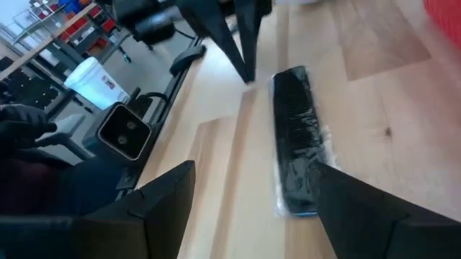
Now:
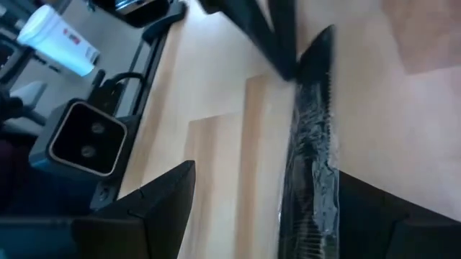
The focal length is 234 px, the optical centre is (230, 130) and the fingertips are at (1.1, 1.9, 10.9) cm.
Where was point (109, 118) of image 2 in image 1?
[140, 119]
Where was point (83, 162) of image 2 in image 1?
[118, 146]
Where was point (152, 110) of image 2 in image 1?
[171, 119]
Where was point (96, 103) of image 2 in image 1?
[132, 109]
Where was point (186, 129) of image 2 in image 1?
[195, 130]
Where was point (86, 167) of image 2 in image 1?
[120, 151]
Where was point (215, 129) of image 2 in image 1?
[216, 128]
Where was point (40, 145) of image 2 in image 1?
[91, 131]
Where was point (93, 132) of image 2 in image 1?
[127, 127]
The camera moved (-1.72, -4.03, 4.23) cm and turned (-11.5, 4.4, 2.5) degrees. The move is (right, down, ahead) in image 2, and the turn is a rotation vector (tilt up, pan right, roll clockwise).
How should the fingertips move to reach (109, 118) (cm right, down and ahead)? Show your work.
In image 1: (140, 119)
Lens distortion: small
Corrected for the turn = (140, 119) rotated by (11.5, -4.4, -2.5) degrees = (114, 74)
Shift in y = 74 - 118 = -44 px
Pixels from centre = 74 - 130 = -56 px
Depth = (focal length · move down - pixels from centre · move ahead) / shift = (234 · (-4.03) - (-56) · 4.23) / (-44) = (-943.02 - (-236.88)) / (-44) = -706.14 / (-44) = 16.0 cm
Right of the camera = (x - centre x) · depth / focal length = (109 - 230) · 16.0 / 234 = -8.3 cm
Down from the camera = (y - centre y) · depth / focal length = (118 - 130) · 16.0 / 234 = -0.8 cm
Offset = (right, down, depth) - fingertips = (-8.3, -0.8, 16.0) - (1.1, 1.9, 10.9) = (-9.4, -2.7, 5.1) cm
Would the fingertips close on that exact spot? no
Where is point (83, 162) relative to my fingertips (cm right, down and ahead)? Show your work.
In image 1: (118, 146)
Lens distortion: small
Corrected for the turn = (118, 146) rotated by (11.5, -4.4, -2.5) degrees = (94, 104)
Shift in y = 104 - 162 = -58 px
Pixels from centre = 104 - 130 = -26 px
Depth = (focal length · move down - pixels from centre · move ahead) / shift = (234 · (-4.03) - (-26) · 4.23) / (-58) = (-943.02 - (-109.98)) / (-58) = -833.04 / (-58) = 14.4 cm
Right of the camera = (x - centre x) · depth / focal length = (83 - 230) · 14.4 / 234 = -9.0 cm
Down from the camera = (y - centre y) · depth / focal length = (162 - 130) · 14.4 / 234 = 2.0 cm
Offset = (right, down, depth) - fingertips = (-9.0, 2.0, 14.4) - (1.1, 1.9, 10.9) = (-10.1, 0.1, 3.5) cm
Would the fingertips close on that exact spot? no
